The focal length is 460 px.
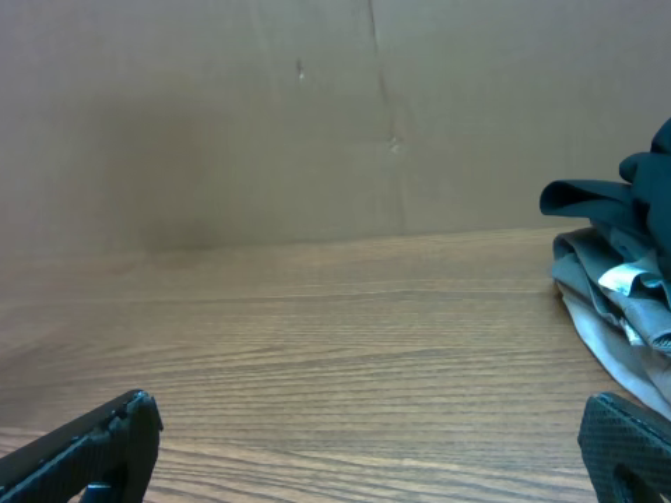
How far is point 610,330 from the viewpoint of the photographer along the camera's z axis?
1.095 ft

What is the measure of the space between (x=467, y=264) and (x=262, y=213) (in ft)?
1.038

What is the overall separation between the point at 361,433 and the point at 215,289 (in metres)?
0.332

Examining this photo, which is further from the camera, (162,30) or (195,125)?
(195,125)

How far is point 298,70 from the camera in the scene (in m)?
0.569

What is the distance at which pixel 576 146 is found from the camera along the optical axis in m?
0.526

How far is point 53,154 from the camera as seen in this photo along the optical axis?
28.72 inches

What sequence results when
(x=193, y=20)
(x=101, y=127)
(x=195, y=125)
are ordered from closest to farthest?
1. (x=193, y=20)
2. (x=195, y=125)
3. (x=101, y=127)

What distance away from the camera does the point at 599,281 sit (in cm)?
30.8

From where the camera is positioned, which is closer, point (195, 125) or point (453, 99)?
point (453, 99)

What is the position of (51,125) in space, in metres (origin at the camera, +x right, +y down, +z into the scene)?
(-0.423, -0.189, 0.703)

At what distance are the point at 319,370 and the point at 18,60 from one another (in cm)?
62.1

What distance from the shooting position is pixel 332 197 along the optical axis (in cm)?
64.5

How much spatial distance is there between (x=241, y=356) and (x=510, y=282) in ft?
0.958

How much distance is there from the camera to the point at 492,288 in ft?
1.557

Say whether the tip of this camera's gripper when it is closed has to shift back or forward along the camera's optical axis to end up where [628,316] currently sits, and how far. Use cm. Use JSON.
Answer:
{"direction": "forward", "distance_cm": 18.0}

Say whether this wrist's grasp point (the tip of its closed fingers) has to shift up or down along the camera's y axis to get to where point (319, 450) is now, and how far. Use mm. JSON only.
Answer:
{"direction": "down", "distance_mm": 110}

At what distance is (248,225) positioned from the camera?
0.706 metres

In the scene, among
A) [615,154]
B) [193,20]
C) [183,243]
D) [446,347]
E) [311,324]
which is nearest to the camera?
[446,347]

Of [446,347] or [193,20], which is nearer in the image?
[446,347]

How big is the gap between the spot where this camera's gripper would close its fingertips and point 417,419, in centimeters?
26.3

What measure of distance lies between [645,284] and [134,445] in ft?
0.982

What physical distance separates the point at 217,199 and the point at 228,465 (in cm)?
44.1

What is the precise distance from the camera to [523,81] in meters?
0.509

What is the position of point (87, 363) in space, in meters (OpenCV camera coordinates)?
(-0.262, 0.119, 0.499)

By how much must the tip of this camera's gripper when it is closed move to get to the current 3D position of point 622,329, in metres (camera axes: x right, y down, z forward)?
(0.186, 0.018, 0.195)

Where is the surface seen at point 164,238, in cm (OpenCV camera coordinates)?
(-27.7, -2.2, 75.9)
